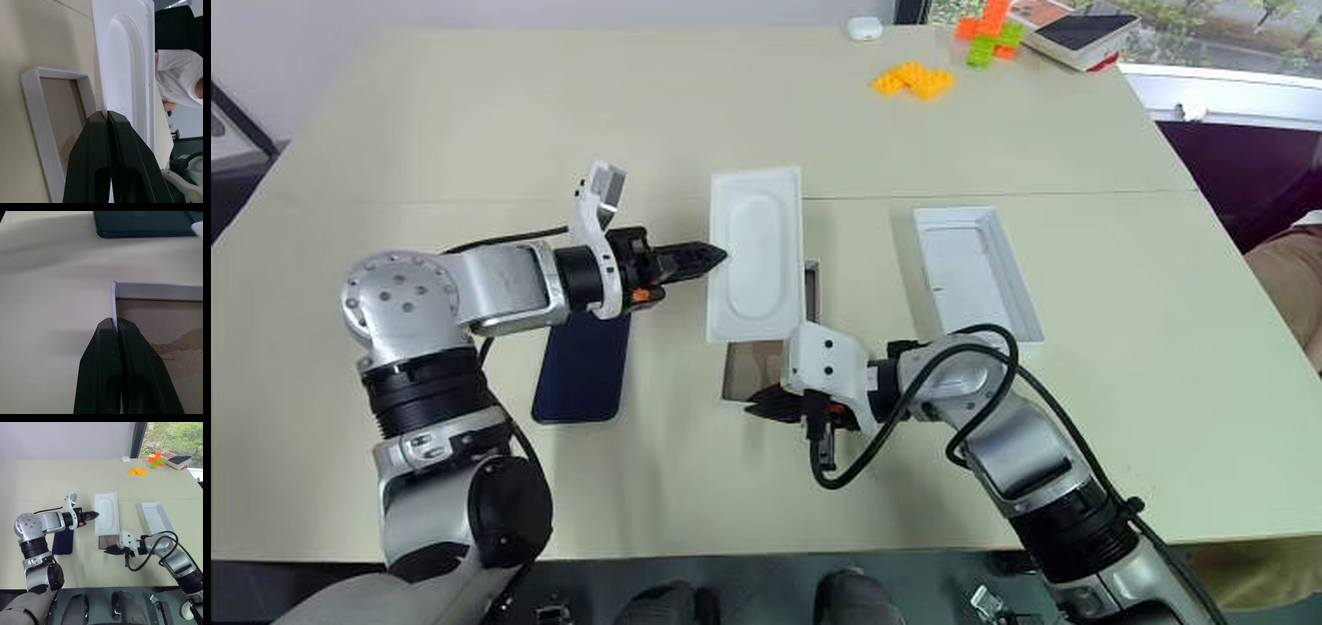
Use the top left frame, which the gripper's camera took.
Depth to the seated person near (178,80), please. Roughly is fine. 105 cm
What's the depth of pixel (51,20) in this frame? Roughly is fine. 21 cm
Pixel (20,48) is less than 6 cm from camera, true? no
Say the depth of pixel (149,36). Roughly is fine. 19 cm
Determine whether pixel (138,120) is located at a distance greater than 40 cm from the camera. no
